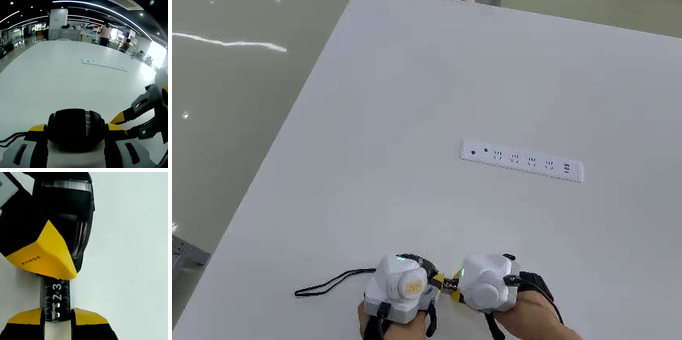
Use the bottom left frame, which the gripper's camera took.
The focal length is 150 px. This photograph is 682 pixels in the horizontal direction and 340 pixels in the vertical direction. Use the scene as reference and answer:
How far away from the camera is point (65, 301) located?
0.119 meters

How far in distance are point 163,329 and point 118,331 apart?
0.062 meters

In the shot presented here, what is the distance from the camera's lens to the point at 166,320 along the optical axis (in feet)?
0.494

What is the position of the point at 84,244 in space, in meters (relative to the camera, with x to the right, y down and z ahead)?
(0.000, -0.008, 0.107)

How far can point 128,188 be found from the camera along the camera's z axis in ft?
0.789

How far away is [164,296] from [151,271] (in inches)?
1.49

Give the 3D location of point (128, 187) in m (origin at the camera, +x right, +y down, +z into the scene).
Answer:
(0.085, -0.120, 0.242)

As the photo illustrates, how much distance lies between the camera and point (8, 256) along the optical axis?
72 mm

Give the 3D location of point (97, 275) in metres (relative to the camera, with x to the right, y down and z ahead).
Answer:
(0.014, 0.021, 0.158)

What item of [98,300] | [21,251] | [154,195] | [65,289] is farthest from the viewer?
[154,195]

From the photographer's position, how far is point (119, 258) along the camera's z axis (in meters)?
0.173

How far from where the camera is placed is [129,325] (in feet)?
0.462

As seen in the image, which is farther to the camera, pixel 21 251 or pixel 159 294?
pixel 159 294

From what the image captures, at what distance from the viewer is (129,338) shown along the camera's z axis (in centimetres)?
13.5

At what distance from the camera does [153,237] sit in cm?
20.1

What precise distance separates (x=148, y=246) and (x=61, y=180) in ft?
0.488

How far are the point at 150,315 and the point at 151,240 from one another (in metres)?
0.101

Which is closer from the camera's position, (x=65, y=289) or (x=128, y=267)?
(x=65, y=289)

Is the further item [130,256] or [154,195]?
[154,195]

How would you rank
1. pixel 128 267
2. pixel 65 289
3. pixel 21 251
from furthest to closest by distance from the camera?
pixel 128 267
pixel 65 289
pixel 21 251

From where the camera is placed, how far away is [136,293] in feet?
0.518

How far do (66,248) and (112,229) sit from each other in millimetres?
117

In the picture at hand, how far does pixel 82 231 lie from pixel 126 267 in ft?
0.304
